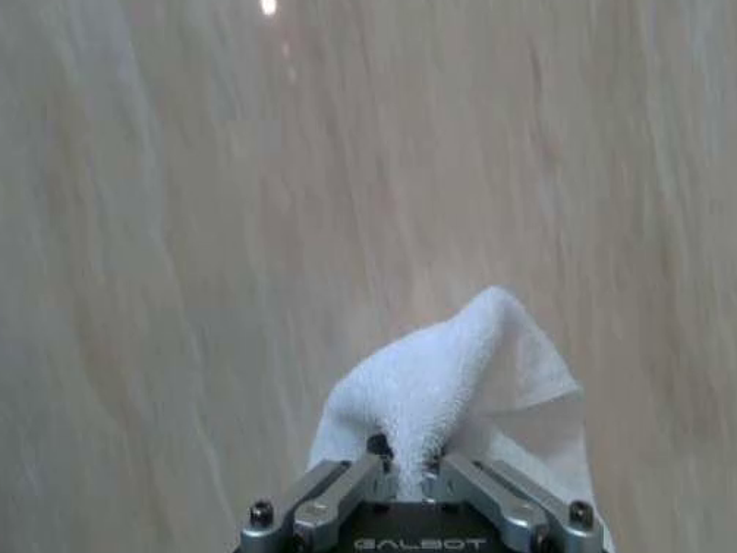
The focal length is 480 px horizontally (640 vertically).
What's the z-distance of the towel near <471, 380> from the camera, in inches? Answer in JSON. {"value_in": 7.7}
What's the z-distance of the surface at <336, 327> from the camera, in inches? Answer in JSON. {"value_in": 10.6}
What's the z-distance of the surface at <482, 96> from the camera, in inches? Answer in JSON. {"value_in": 10.4}
